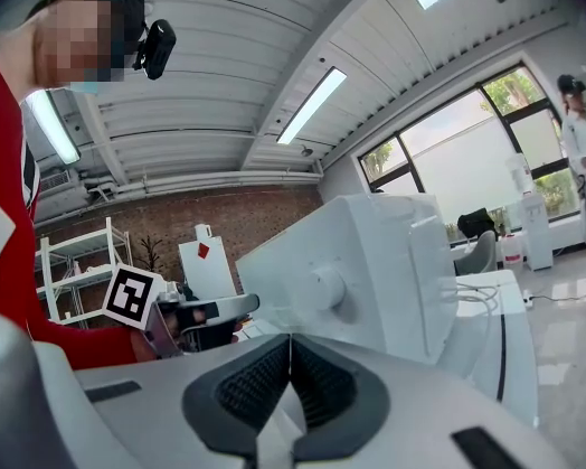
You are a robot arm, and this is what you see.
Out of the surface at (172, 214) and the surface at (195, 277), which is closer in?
the surface at (195, 277)

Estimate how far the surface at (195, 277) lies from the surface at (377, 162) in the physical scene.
~357 centimetres

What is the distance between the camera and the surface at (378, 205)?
~14 centimetres

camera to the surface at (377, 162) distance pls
~301 centimetres

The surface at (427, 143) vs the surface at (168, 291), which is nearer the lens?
the surface at (168, 291)

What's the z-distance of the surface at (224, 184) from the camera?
~267 centimetres

